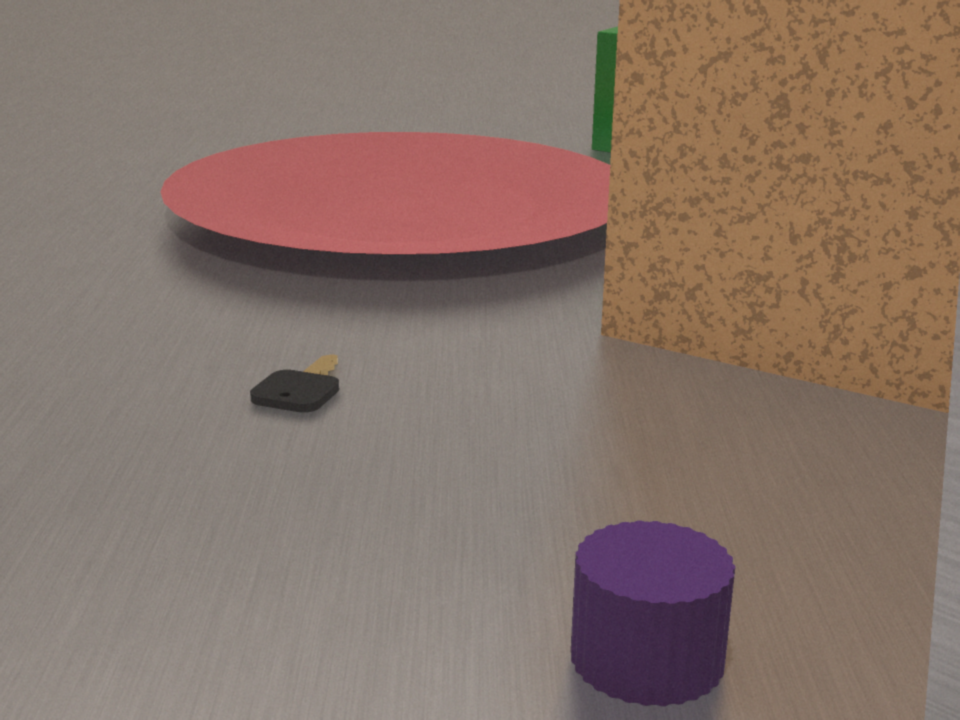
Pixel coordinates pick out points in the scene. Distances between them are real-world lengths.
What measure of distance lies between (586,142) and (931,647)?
2.314ft

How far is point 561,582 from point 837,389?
0.183 meters

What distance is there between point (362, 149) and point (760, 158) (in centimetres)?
37.4

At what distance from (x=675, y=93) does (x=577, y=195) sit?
22.3 cm

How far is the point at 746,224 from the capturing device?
1.652ft

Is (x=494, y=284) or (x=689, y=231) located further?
(x=494, y=284)

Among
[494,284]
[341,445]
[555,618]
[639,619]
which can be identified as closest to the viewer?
[639,619]

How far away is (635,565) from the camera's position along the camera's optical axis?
0.324 metres

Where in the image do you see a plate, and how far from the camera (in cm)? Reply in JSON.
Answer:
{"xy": [393, 192], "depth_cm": 74.8}

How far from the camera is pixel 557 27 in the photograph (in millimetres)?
1411

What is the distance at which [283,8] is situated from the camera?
151.8 centimetres

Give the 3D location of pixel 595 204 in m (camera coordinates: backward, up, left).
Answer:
(-0.700, 0.084, -0.062)

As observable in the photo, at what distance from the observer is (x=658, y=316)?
537 millimetres

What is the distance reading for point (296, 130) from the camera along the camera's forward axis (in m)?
0.914

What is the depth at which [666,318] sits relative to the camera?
535 millimetres

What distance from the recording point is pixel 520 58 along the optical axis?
3.992ft

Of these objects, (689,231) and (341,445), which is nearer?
(341,445)

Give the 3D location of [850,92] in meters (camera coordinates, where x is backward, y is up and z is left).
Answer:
(-0.466, 0.096, -0.133)
